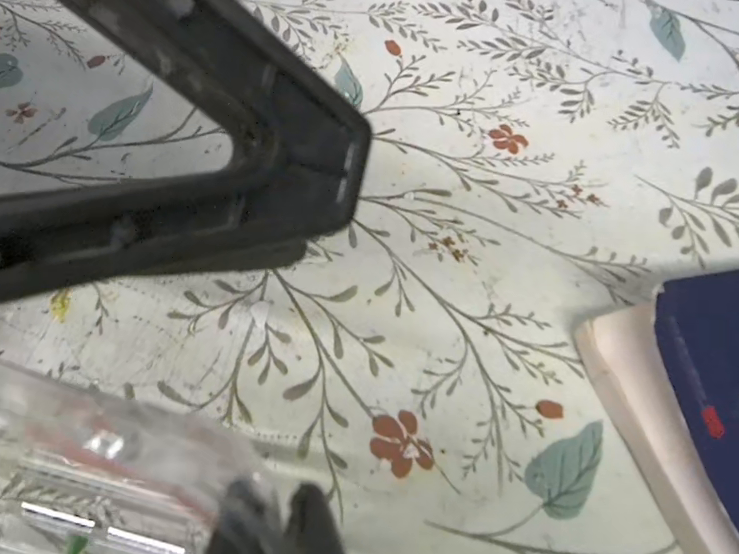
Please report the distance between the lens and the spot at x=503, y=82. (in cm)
The depth is 30.3 cm.
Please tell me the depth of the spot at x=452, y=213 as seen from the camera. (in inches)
Somewhere near 10.4 in.
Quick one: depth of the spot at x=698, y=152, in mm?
I'd estimate 300 mm.
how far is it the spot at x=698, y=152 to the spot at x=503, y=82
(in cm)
It's about 8.4 cm.
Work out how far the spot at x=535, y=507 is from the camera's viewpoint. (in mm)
220 mm.
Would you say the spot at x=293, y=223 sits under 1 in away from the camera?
no
